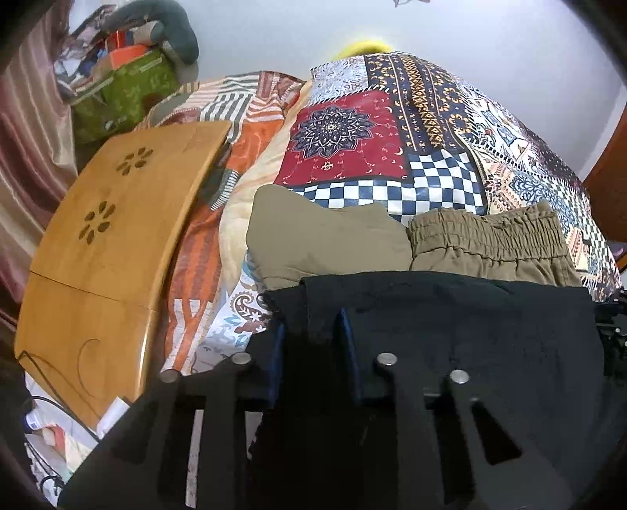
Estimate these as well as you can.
How far is the wooden lap table at [113, 231] from me, looking through this camera? (in cm) Use a full sentence.
The camera is separated from the wooden lap table at [113, 231] by 24 cm.
I want to know how far the patterned bedspread at [384, 129] is from the camera. (in cm) Use a full sentence.
The z-distance from the camera to the patterned bedspread at [384, 129] is 28 cm.
what is distance of pixel [251, 94] to the camera
(in cm) Tell me briefly.
The camera is separated from pixel [251, 94] by 52 cm.
From the camera's point of view, how much farther is pixel [168, 121] than pixel [149, 143]? (in cm) Use a full sentence.
Compared with pixel [149, 143], pixel [168, 121] is farther from the lens by 9 cm.
Tell me the distance from the viewpoint to pixel [200, 126]. (in cm) Tell me briefly.
Pixel [200, 126] appears at a camera distance of 38 cm.
I'd like the distance from the camera to pixel [158, 336]. (in cm) Tell me briefly.
Pixel [158, 336] appears at a camera distance of 21 cm.
What's the length of the vector from the patterned bedspread at [384, 129] to the wooden lap table at [113, 231]? (in cm) Use a full sentence.
The straight-line distance between the patterned bedspread at [384, 129] and the wooden lap table at [113, 231] is 39 cm.
Give me the depth of pixel [294, 255]. (in cm) Tell me briefly.
Pixel [294, 255] sits 14 cm from the camera.
